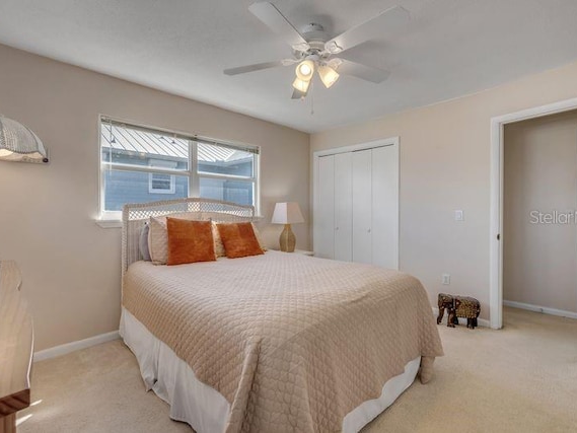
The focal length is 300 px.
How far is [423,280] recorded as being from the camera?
11.7 feet

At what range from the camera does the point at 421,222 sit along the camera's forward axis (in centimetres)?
357

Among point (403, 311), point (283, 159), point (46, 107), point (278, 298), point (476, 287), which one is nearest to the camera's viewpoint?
point (278, 298)

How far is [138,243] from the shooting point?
2.80 metres

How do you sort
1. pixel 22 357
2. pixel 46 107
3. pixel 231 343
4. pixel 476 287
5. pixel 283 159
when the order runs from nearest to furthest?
pixel 22 357 → pixel 231 343 → pixel 46 107 → pixel 476 287 → pixel 283 159

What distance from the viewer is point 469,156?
3.20 meters

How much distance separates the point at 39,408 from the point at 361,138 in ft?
13.5

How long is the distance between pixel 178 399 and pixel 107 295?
1.53m

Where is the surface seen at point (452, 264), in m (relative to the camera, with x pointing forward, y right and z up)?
(3.34, 1.83, -0.53)

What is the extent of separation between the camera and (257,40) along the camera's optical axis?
2126 millimetres

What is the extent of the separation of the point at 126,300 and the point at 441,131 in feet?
12.0

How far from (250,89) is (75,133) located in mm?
1632

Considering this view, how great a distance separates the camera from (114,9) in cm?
179

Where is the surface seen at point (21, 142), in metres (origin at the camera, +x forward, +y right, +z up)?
(1.86, -1.71, 0.47)

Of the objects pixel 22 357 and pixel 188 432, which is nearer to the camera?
pixel 22 357

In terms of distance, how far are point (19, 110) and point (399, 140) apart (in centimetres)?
377

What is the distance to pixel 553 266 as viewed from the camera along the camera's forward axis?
3467mm

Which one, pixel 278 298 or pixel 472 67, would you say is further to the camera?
pixel 472 67

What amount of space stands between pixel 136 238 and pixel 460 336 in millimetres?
3229

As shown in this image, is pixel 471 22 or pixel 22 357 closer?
pixel 22 357

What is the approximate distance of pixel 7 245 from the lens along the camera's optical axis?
2180 millimetres

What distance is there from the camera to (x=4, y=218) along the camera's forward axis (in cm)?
217

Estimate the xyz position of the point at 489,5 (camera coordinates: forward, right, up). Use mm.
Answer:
(1798, 1199, 1261)
